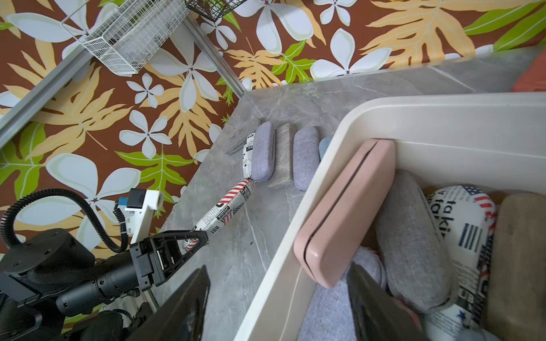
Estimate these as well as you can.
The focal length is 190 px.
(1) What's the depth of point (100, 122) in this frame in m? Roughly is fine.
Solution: 0.54m.
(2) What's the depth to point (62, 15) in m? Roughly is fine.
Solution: 0.46m.
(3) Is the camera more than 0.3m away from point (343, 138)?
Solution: No.
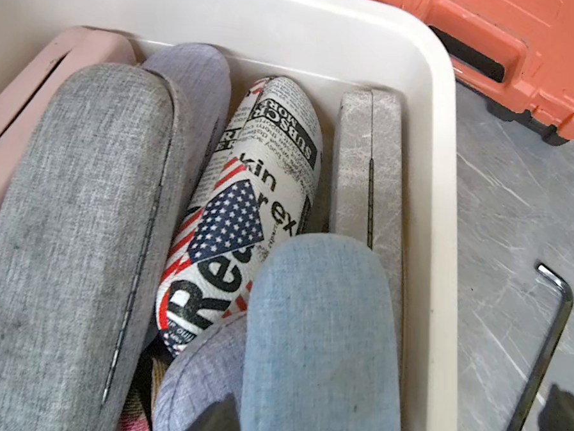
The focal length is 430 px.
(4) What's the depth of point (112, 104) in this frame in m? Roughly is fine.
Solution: 0.18m.
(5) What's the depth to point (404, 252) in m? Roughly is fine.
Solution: 0.22m.
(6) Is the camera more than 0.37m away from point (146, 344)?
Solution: No.
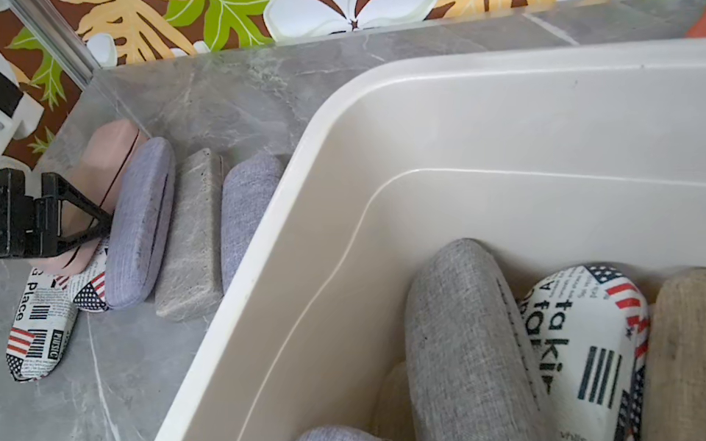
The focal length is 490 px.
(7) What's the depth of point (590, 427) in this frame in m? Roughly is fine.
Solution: 0.21m.
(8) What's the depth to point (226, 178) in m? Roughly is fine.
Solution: 0.47m.
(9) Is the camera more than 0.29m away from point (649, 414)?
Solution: No.
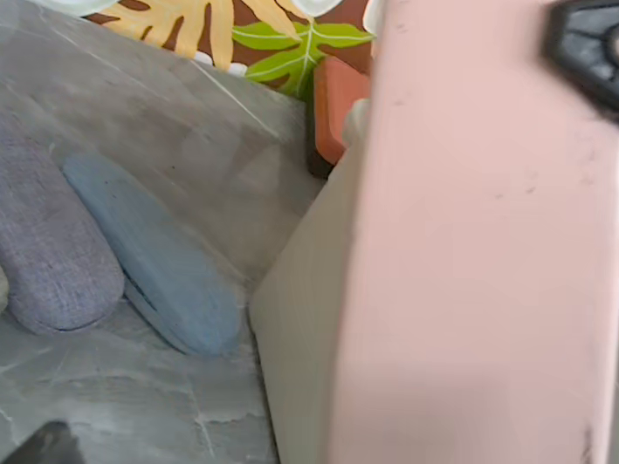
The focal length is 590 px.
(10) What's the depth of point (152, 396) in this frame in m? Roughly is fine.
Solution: 0.38m.
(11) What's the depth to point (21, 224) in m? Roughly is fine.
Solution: 0.36m.
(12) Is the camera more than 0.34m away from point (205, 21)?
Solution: Yes.
